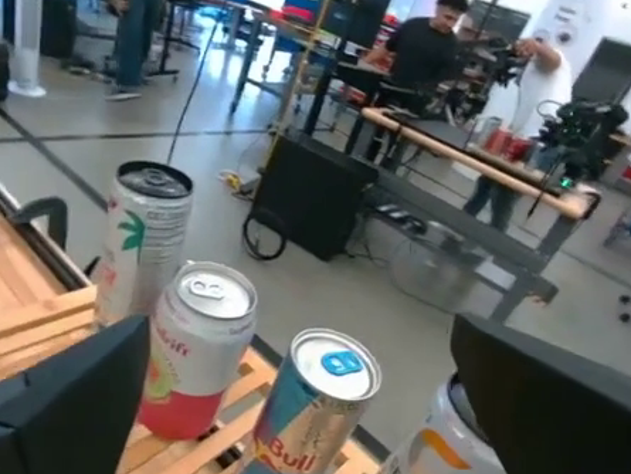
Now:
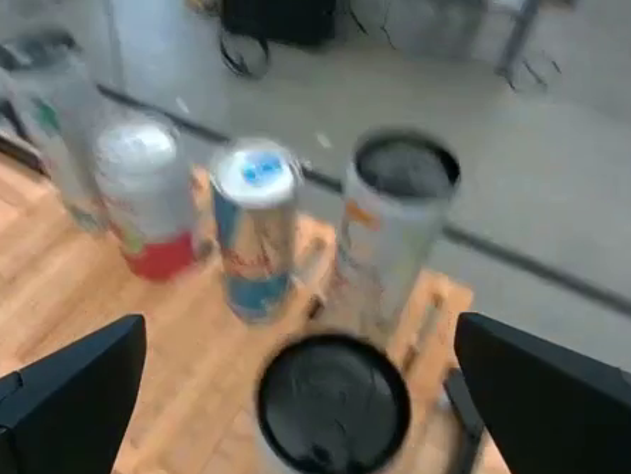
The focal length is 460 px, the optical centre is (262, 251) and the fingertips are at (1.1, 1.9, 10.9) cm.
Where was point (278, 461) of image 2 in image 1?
out of view
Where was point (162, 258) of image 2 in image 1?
[184, 413]
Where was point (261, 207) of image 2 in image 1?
[331, 405]
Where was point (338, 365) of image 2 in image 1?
out of view
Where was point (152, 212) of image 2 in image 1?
[202, 362]
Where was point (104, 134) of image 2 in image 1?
[190, 269]
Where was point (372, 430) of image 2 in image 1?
out of view
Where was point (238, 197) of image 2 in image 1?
[314, 386]
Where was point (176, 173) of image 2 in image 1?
[242, 334]
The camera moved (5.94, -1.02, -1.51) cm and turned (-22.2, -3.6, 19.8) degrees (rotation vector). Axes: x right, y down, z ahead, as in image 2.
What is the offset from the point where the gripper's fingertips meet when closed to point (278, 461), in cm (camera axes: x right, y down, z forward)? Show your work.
Same point in image 1: out of view, so can't triangulate
Depth ≈ 14.8 cm
Right of the camera = (x - centre x) * depth / focal length = (278 - 262) * 14.8 / 460 = 0.5 cm
Down from the camera = (y - centre y) * depth / focal length = (461 - 251) * 14.8 / 460 = 6.8 cm
From the fingertips = (right, down, depth) - fingertips = (0.5, 6.8, 14.8) - (1.1, 1.9, 10.9) = (-0.6, 4.9, 3.9) cm
Between the fingers? no
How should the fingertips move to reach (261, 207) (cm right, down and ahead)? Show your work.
Same point in image 1: (331, 405)
Lens distortion: small
Corrected for the turn = (331, 405) rotated by (22.2, 3.6, -19.8) degrees = (374, 189)
Shift in x = 374 - 261 = 113 px
Pixels from centre = 374 - 262 = 112 px
Depth = (focal length * move right - pixels from centre * move ahead) / shift = (460 * 5.94 - 112 * (-1.51)) / 113 = (2732.4 - (-169.12)) / 113 = 2901.52 / 113 = 25.7 cm
Right of the camera = (x - centre x) * depth / focal length = (261 - 262) * 25.7 / 460 = -0.1 cm
Down from the camera = (y - centre y) * depth / focal length = (207 - 251) * 25.7 / 460 = -2.5 cm
From the fingertips = (right, down, depth) - fingertips = (-0.1, -2.5, 25.7) - (1.1, 1.9, 10.9) = (-1.2, -4.4, 14.8) cm
Between the fingers? no
